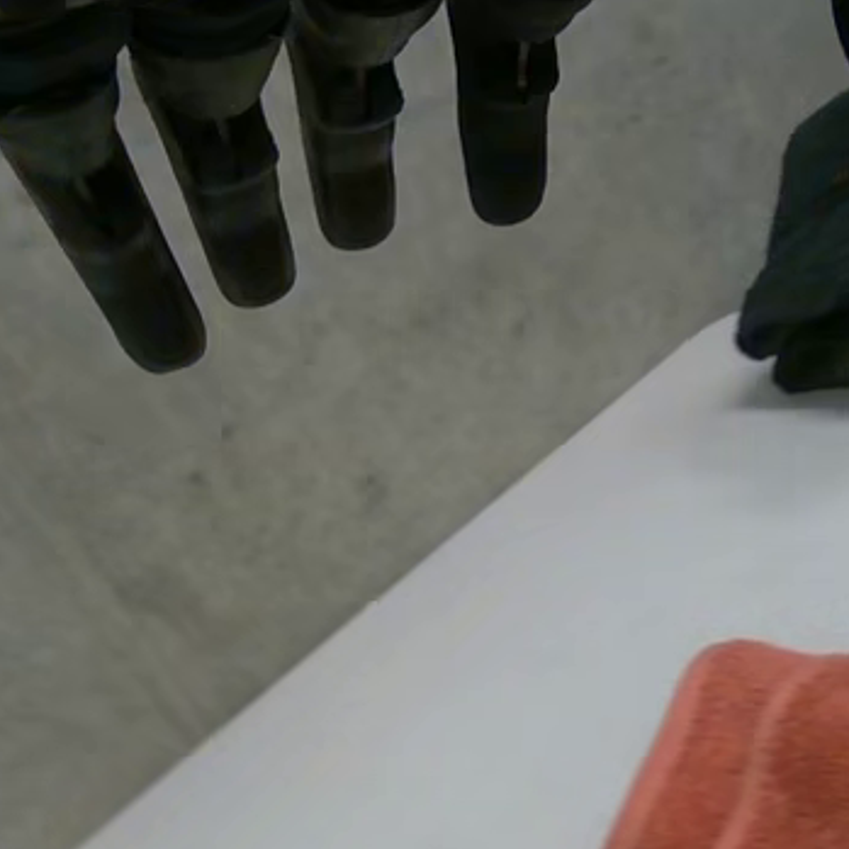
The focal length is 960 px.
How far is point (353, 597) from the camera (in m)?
0.739
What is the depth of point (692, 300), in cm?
96.7
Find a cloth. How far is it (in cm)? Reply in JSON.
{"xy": [838, 295], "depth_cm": 59.1}
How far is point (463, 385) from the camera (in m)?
0.796
